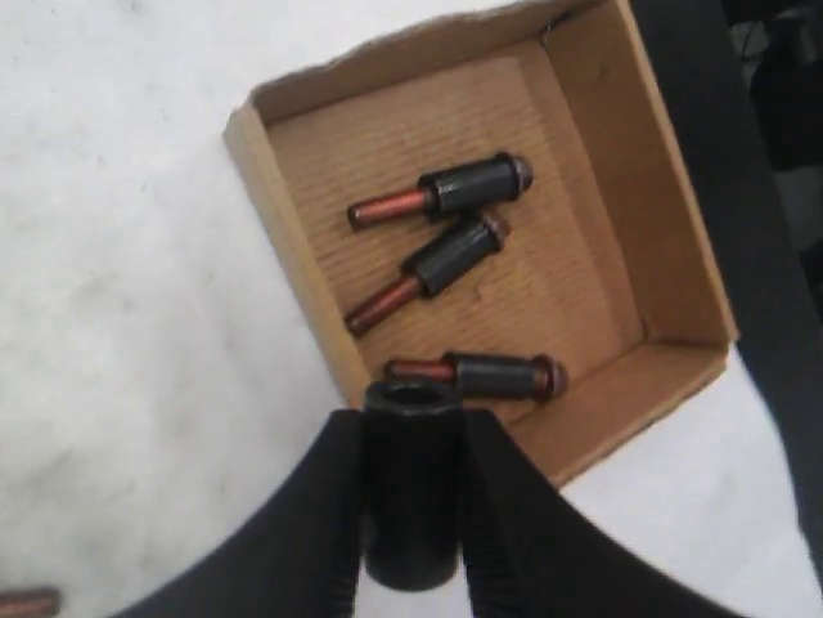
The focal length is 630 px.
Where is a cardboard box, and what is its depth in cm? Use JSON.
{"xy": [605, 280], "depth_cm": 28.3}
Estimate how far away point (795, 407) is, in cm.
34.0
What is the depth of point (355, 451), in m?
0.098
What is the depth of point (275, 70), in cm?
22.1
